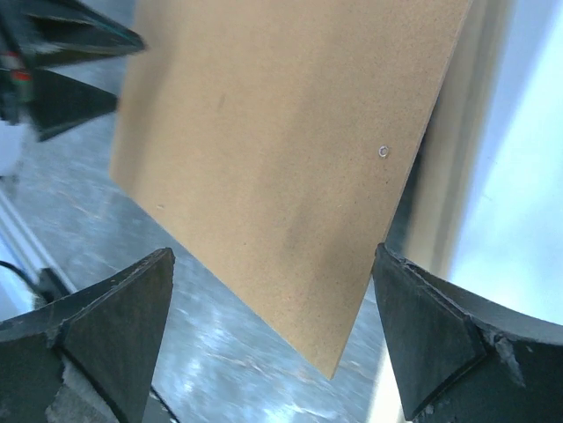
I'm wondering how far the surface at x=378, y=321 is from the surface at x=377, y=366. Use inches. 1.1 inches
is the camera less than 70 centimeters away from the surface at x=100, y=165 yes
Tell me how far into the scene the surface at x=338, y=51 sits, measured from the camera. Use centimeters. 17.7 centimeters
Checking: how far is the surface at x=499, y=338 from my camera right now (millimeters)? 66 millimeters
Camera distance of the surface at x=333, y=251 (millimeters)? 175 millimeters
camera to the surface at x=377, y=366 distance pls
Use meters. 0.227 meters
